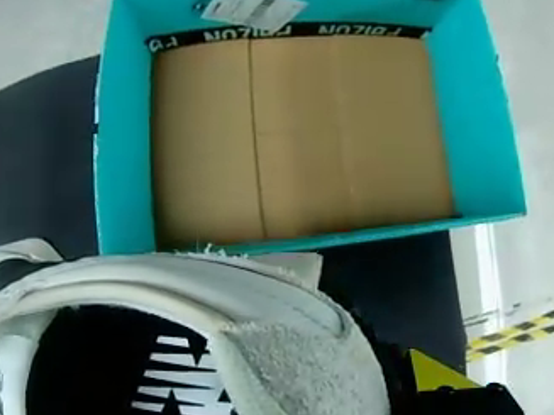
The point at (82, 178) appears at a camera distance of 0.448 meters.
The distance from the camera to the paper tag located at (251, 0) is 0.365 meters.
The point at (307, 66) lies at roughly 0.456 meters from the camera.
The vector from the paper tag located at (251, 0) to the point at (531, 94) has a length of 1.514 meters.
As for the point at (534, 5) and the point at (321, 97), the farther away is the point at (534, 5).
